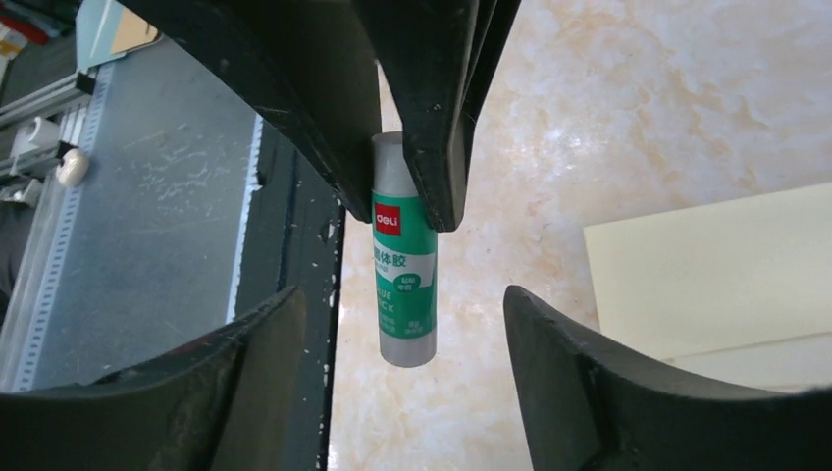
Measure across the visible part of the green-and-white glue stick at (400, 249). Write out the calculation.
Actual span: about 1.8 cm
Edges: (374, 249), (436, 249)
Span in the image = 436 - 374 = 62 px
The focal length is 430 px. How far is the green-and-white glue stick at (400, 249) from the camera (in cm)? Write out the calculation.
Distance from the camera = focal length * actual span / span in the image = 430 * 1.8 / 62 = 12.5 cm
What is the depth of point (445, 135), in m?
0.08
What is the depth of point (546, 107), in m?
0.33
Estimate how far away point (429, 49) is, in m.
0.06
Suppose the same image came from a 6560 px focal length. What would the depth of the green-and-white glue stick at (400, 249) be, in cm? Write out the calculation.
Distance from the camera = focal length * actual span / span in the image = 6560 * 1.8 / 62 = 190.5 cm
